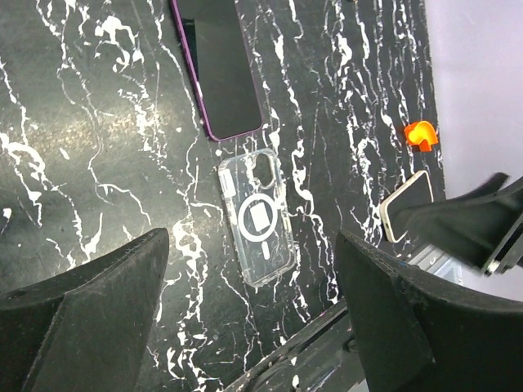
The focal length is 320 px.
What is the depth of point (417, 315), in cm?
7.7
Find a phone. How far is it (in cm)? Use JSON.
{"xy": [207, 24], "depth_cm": 32.0}
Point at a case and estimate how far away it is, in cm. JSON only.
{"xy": [257, 206], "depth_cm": 37.2}
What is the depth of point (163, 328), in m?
0.312
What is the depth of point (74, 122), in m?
0.260
